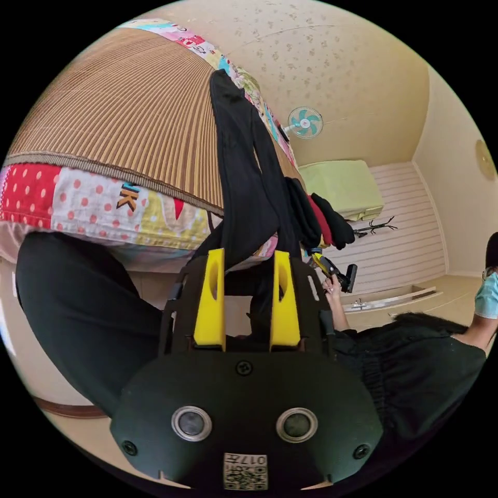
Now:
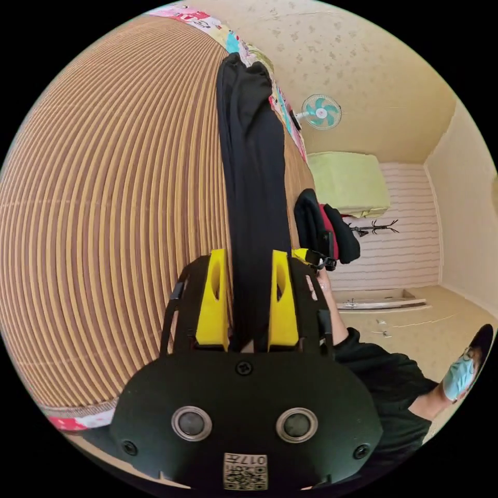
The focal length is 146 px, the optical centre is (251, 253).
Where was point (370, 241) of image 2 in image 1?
[370, 242]
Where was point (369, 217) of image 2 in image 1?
[366, 218]
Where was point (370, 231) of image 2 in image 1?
[368, 232]
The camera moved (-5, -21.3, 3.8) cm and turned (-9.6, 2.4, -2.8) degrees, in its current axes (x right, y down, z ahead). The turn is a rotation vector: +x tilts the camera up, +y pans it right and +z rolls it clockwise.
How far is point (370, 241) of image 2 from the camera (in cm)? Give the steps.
Same point in image 1: (370, 242)
Lens distortion: too large to triangulate
Estimated depth: about 192.2 cm
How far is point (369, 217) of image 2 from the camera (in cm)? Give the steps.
Same point in image 1: (366, 218)
Lens distortion: too large to triangulate
Estimated depth: about 181.9 cm
